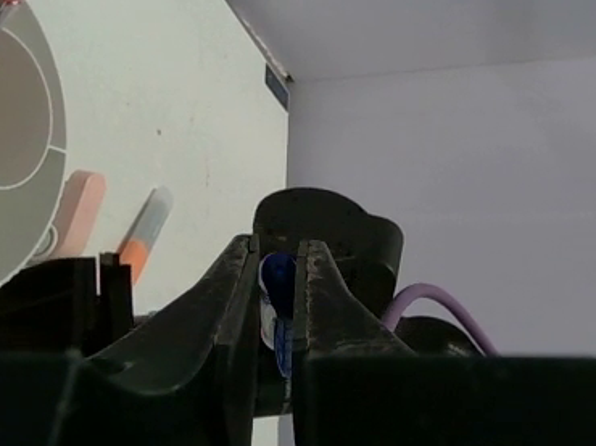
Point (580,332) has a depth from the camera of 0.86m.
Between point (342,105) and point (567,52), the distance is 0.35m.
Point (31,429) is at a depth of 0.03m.
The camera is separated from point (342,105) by 1.03m.
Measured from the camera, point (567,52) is 0.93m away.
